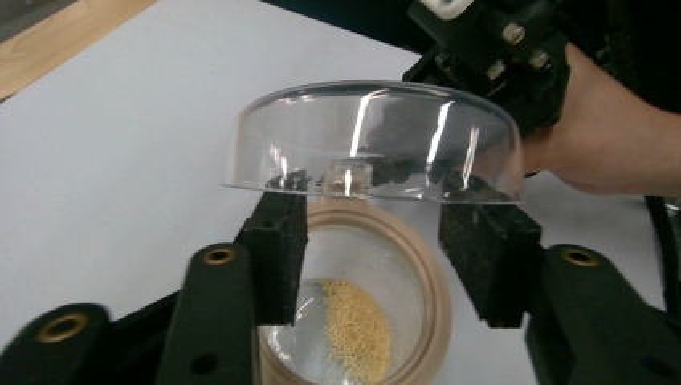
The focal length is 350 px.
the spot at pixel column 235, row 209 z distance from camera (cm) = 24
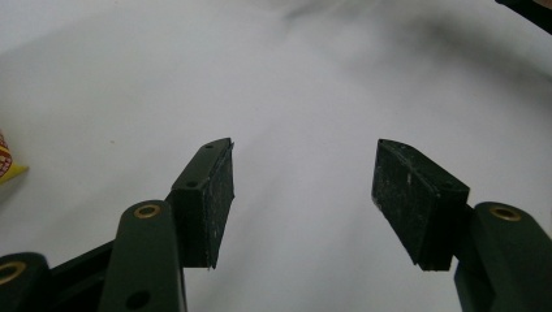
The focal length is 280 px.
the spot at pixel column 499, row 77 z distance from camera (cm) = 29
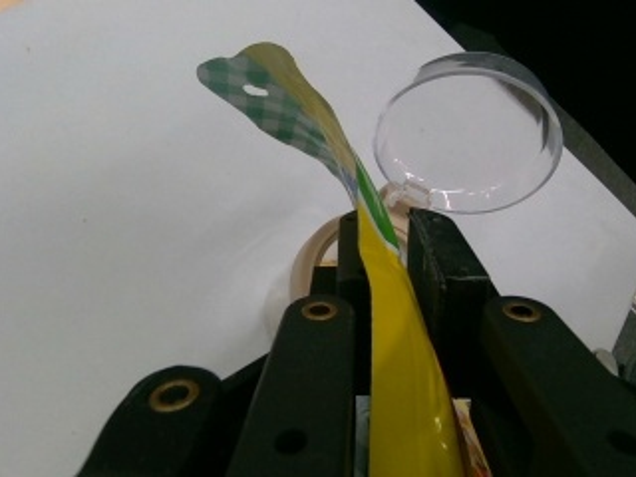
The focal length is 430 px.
the spot at pixel column 326, row 362 z distance from camera (cm) = 6
